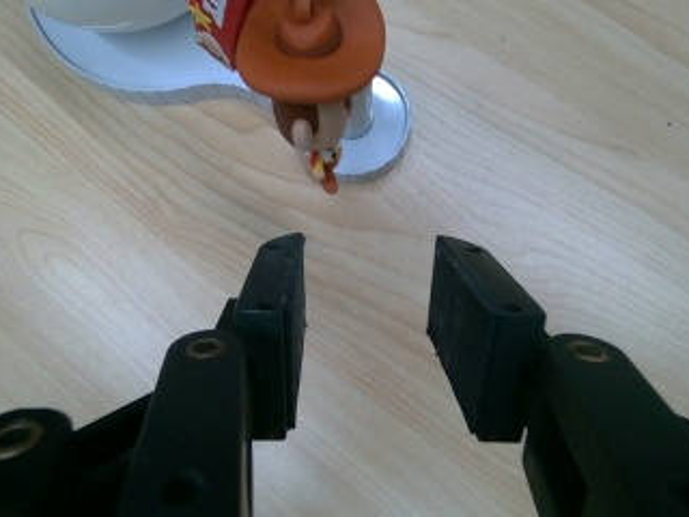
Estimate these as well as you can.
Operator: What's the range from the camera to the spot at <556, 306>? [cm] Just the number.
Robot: 23.3
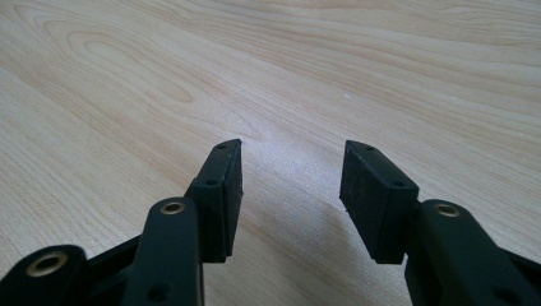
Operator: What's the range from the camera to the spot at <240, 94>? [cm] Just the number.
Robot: 15.7
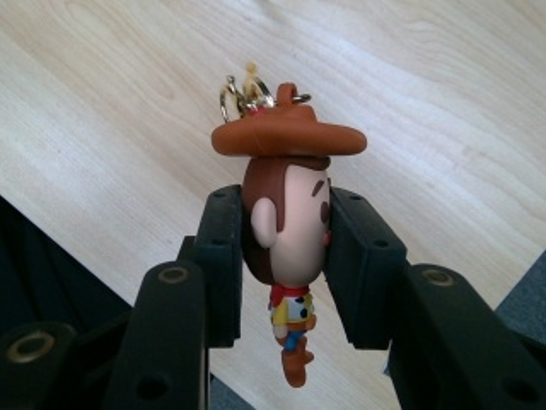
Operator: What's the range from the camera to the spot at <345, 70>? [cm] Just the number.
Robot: 26.9
